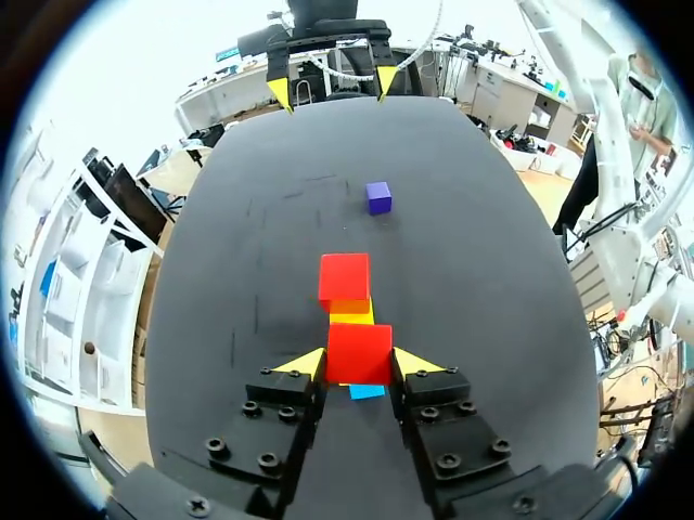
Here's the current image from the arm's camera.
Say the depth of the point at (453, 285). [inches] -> 10.0 inches.
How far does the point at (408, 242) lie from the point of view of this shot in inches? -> 11.3 inches.
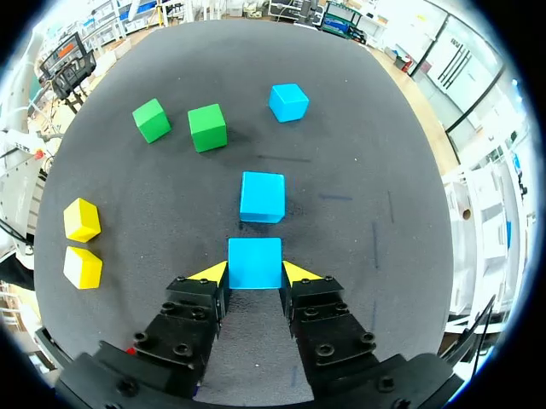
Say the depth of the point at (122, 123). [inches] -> 6.5 inches.
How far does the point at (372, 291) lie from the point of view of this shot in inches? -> 5.1 inches.
